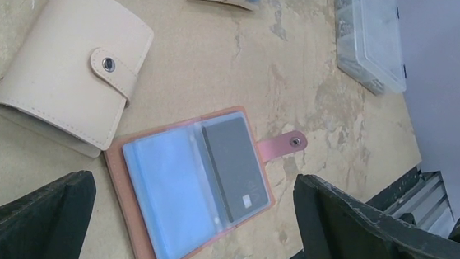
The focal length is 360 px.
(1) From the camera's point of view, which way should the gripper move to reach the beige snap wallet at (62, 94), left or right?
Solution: left
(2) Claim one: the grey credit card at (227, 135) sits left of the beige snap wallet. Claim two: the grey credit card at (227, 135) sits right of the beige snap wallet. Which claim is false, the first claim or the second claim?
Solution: the first claim
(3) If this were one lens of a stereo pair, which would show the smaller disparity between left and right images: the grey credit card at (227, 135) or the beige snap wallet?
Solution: the grey credit card
